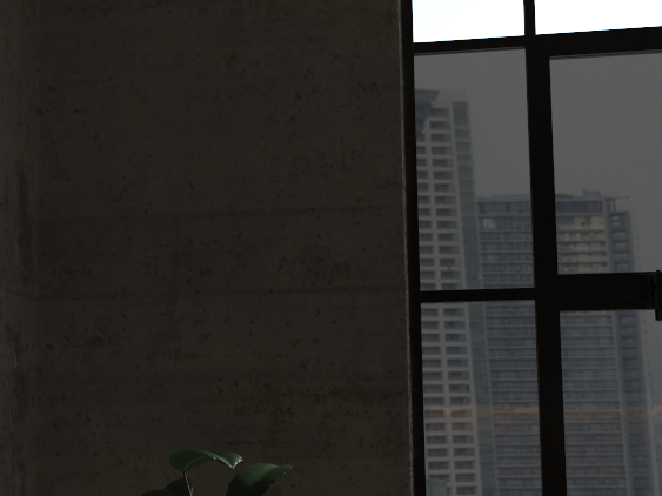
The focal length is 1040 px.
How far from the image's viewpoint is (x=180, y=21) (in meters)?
2.67

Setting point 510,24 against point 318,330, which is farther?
point 510,24

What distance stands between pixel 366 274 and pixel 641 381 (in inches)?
27.2

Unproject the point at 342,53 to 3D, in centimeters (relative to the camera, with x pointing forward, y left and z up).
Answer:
(262, -3, 48)

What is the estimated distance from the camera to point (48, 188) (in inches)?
103

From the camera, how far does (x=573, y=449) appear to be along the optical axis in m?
2.51

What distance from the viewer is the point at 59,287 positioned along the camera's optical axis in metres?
2.58

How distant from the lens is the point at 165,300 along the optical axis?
8.39 feet

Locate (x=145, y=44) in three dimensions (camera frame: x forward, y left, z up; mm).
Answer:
(2663, 474, 519)

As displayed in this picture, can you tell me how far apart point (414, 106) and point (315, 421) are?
32.0 inches

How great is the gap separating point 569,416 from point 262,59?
45.1 inches

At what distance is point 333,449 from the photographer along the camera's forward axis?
247cm

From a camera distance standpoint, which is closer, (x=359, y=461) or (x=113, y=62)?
(x=359, y=461)

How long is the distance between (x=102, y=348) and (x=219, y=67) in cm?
76

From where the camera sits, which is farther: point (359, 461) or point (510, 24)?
point (510, 24)

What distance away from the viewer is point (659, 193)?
2.59 metres

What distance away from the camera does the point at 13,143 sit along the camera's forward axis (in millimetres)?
2472

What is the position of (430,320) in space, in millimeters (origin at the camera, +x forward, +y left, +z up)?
(2581, -242, -178)

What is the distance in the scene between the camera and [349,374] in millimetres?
2501

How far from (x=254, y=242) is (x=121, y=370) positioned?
46 cm

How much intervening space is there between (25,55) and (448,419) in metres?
1.38
